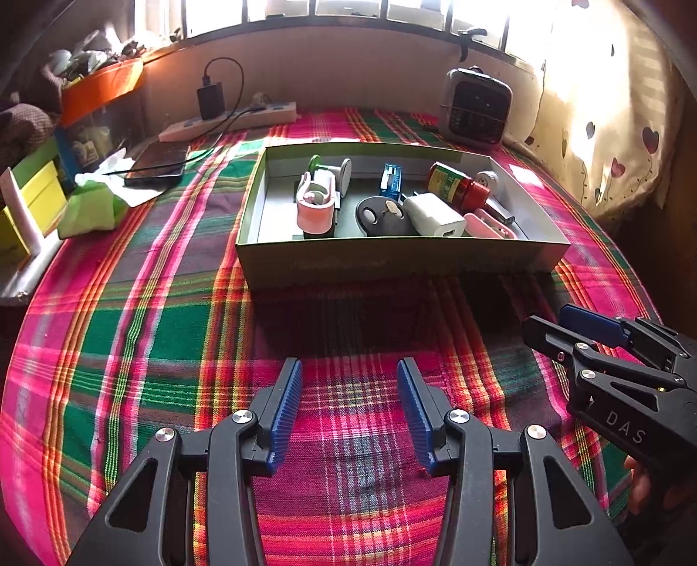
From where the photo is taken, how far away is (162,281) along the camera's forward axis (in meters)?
0.160

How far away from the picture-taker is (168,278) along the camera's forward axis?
0.161m

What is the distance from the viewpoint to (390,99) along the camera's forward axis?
0.458 m

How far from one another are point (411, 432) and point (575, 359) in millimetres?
91

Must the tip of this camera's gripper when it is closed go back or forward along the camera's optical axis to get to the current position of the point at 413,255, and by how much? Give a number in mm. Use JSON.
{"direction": "forward", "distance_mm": 19}

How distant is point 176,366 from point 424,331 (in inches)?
5.57

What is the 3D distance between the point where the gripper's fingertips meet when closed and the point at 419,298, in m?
0.064

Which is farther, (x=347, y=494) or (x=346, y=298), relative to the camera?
(x=346, y=298)

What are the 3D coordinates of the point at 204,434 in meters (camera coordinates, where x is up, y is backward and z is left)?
(-0.045, -0.071, 0.047)

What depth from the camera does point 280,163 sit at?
0.232m

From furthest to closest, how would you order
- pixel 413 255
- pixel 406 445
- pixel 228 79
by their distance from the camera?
pixel 228 79 > pixel 413 255 > pixel 406 445

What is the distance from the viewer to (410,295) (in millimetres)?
163

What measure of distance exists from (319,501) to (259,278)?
121mm

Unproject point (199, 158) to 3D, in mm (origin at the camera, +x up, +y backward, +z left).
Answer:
(186, -290, 201)

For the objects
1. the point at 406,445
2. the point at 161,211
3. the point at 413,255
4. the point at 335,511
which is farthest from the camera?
the point at 161,211

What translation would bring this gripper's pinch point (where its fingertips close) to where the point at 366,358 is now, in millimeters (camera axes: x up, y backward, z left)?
(3, -6, -10)

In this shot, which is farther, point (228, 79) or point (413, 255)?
point (228, 79)

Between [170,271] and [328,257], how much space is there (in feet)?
0.399

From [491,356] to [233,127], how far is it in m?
0.481

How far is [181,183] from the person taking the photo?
0.805 feet

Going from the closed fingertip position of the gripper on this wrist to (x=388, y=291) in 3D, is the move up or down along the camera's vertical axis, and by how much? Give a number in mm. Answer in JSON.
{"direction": "up", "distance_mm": 38}

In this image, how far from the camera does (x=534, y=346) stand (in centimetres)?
13.0

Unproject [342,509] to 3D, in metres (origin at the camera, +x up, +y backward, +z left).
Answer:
(-0.092, -0.089, 0.002)

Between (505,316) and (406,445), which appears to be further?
(505,316)

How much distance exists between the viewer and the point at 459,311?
0.516 feet

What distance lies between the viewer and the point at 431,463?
63mm

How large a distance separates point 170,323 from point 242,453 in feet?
0.371
